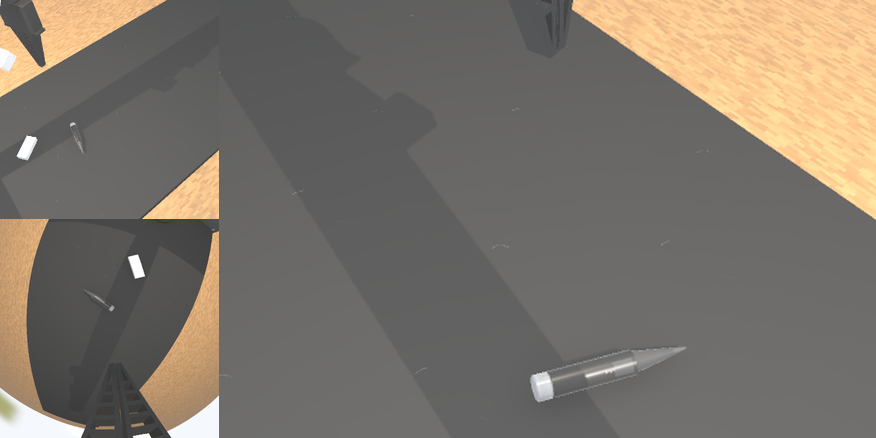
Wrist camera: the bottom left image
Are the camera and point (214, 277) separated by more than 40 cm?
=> yes
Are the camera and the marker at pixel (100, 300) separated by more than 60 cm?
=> no
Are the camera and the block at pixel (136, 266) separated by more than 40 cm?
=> no
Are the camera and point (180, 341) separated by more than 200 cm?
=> no
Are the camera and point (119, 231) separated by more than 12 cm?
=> yes
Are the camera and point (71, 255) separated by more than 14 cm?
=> yes
